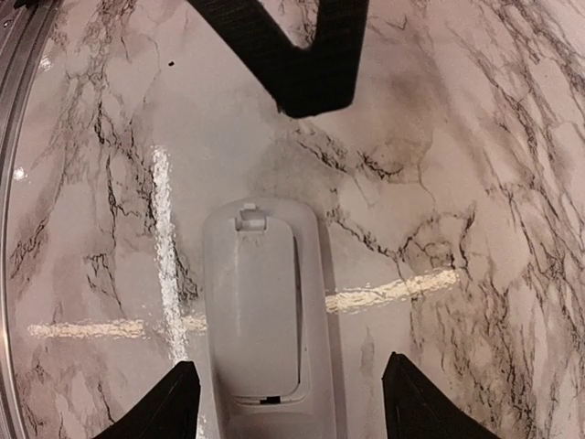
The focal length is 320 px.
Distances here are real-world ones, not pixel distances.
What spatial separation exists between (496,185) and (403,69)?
0.255 feet

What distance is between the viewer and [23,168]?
0.478ft

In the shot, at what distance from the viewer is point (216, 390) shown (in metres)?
0.10

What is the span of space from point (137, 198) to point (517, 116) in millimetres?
209

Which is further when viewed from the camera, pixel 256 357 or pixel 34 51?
pixel 34 51

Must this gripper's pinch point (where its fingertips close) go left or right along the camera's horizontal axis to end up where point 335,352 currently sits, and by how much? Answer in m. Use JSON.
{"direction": "right", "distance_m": 0.018}

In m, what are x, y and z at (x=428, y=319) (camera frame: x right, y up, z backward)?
(0.060, -0.043, -0.118)

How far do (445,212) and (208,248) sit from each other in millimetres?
102

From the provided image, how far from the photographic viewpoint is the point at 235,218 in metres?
0.11

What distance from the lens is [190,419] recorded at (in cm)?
8.2

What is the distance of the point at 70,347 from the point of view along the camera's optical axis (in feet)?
0.39

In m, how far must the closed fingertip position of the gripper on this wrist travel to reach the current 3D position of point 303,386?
0.007

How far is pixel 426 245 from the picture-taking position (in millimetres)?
126

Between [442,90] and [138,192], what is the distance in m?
0.17

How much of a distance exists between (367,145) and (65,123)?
17.1 centimetres

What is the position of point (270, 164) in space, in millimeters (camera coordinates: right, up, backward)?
(-7, 24, -138)

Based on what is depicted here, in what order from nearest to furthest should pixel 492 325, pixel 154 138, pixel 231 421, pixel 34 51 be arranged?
1. pixel 231 421
2. pixel 492 325
3. pixel 154 138
4. pixel 34 51

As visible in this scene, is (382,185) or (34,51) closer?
(382,185)

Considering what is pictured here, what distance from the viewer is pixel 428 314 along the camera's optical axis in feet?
0.39

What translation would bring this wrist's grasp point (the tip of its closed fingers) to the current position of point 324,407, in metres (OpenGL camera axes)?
(0.011, -0.016, -0.003)

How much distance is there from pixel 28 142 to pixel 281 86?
0.609 feet

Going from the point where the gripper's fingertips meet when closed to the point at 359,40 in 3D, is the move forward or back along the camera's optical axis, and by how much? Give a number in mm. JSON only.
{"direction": "back", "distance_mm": 39}

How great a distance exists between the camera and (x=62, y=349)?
11.9cm

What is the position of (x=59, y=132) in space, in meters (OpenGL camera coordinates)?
(-0.134, 0.051, -0.150)

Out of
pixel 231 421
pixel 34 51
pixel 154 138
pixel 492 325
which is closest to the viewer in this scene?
pixel 231 421

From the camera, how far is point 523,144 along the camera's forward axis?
0.449ft

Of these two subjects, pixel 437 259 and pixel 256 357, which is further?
pixel 437 259
